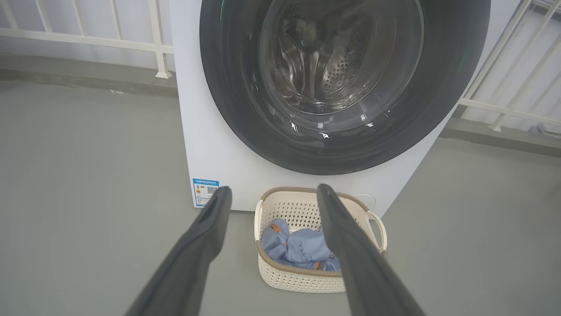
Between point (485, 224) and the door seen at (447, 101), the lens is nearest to the door seen at (447, 101).
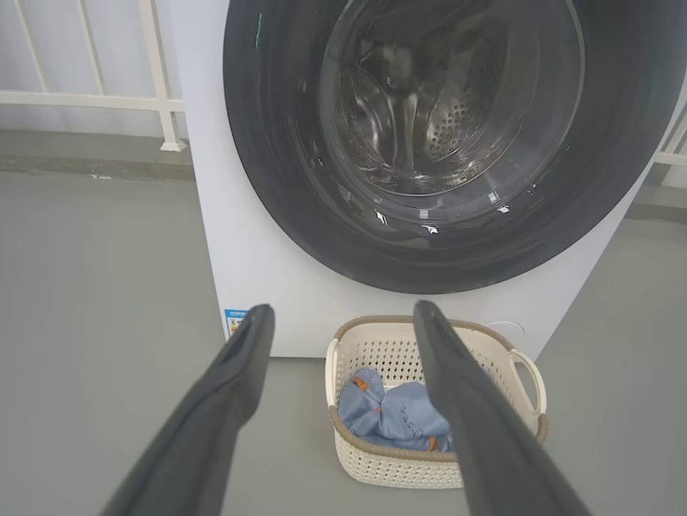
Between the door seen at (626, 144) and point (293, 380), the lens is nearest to the door seen at (626, 144).
